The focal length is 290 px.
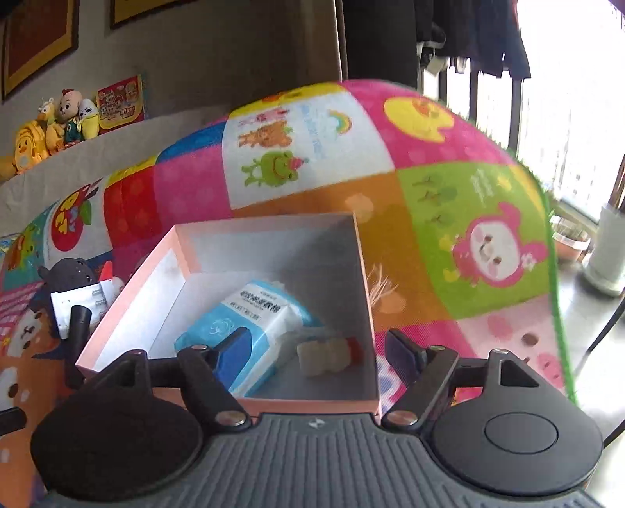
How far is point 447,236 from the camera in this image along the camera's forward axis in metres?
0.309

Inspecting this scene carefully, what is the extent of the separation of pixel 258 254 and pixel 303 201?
0.081 meters

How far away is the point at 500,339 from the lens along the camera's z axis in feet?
0.769

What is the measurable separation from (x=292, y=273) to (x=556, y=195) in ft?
7.084

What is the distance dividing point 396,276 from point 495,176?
20.1cm

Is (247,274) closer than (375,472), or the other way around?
(375,472)

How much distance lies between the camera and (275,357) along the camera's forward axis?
198mm

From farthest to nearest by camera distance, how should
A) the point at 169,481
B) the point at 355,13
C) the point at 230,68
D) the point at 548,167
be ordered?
the point at 548,167
the point at 230,68
the point at 355,13
the point at 169,481

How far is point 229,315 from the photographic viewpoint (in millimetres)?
208

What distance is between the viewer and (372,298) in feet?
0.932

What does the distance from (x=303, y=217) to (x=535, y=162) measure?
99.20 inches

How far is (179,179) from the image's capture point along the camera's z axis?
33.1 cm

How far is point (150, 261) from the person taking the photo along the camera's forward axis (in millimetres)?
243

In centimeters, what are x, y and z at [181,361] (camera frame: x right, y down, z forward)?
(-4.2, 3.1, 8.1)

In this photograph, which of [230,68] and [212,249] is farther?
[230,68]

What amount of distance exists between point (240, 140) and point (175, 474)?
368 millimetres

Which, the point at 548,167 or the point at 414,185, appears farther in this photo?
the point at 548,167

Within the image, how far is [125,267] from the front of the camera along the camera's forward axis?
34.2cm

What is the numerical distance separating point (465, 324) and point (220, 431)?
263 millimetres

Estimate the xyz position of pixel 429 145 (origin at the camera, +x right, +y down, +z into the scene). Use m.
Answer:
(0.147, -0.151, 0.336)

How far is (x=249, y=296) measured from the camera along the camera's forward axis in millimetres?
227

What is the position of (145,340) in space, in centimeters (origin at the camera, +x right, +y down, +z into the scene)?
(-15.4, 7.0, 22.4)

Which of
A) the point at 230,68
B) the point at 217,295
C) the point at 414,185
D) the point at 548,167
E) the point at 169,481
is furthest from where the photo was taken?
the point at 548,167
